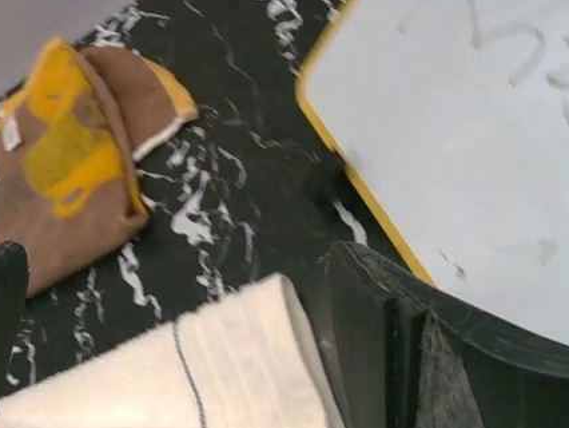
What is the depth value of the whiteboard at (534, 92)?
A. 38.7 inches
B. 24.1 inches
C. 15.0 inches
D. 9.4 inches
D
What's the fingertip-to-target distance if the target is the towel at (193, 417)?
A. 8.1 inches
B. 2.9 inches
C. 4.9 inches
A
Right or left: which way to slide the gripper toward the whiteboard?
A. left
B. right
B
